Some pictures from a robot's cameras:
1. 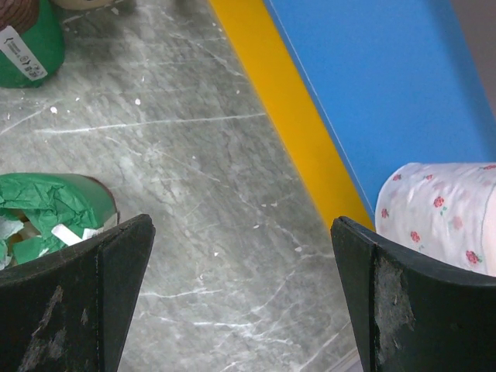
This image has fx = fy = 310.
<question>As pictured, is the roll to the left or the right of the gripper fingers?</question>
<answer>Right.</answer>
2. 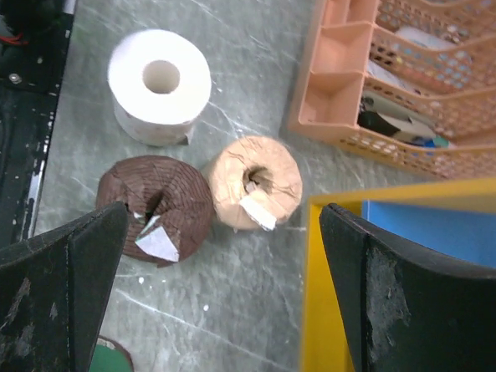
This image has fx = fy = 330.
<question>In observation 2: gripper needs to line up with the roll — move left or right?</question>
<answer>Left.</answer>
